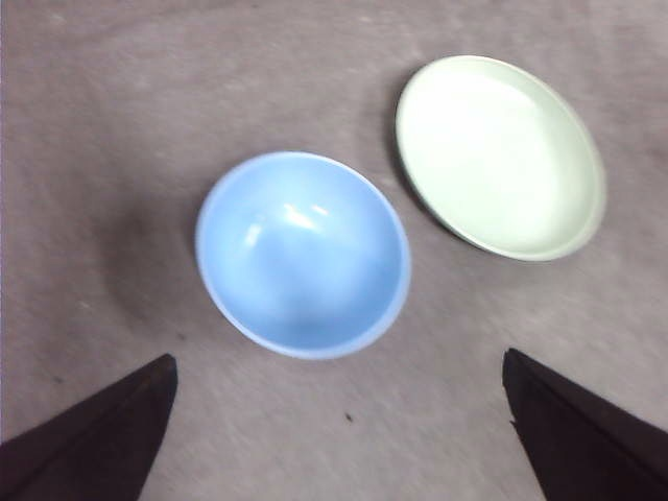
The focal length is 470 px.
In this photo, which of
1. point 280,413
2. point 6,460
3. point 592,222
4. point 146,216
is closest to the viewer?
point 6,460

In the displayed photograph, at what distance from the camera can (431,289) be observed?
1.243ft

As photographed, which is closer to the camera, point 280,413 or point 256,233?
point 280,413

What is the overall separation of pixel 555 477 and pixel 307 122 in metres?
0.347

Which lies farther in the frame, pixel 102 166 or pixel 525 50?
pixel 525 50

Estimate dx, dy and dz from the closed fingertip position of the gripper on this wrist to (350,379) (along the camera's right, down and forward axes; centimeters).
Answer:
(0.5, 6.1, 21.3)

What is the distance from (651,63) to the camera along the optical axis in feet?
1.875

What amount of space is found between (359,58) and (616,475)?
42.2cm

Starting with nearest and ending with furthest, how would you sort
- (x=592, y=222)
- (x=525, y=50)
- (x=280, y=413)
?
1. (x=280, y=413)
2. (x=592, y=222)
3. (x=525, y=50)

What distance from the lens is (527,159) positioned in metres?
0.450

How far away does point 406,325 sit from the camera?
36.3 centimetres

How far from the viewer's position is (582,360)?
0.395 meters

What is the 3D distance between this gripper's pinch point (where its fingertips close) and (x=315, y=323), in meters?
0.202

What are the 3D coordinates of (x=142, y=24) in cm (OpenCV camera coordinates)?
(-16.2, -18.4, 38.7)

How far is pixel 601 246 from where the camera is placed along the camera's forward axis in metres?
0.445

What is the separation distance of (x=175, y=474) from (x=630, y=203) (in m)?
0.470

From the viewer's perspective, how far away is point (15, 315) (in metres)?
0.290

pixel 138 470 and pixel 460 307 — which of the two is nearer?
pixel 138 470

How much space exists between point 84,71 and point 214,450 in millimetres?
290

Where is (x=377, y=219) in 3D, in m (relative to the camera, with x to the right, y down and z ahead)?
(0.026, -0.023, 0.343)

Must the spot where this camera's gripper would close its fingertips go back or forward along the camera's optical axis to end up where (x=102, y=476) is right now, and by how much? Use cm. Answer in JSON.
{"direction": "back", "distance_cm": 3.1}

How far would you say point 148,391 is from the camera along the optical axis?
0.107 metres

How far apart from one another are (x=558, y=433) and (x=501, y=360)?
0.294m

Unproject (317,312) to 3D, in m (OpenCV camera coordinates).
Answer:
(-0.017, 0.043, 0.331)

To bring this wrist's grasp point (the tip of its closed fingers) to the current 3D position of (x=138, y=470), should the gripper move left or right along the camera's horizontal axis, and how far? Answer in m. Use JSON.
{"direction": "left", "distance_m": 0.046}

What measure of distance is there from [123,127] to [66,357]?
168mm

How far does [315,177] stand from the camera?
0.338 meters
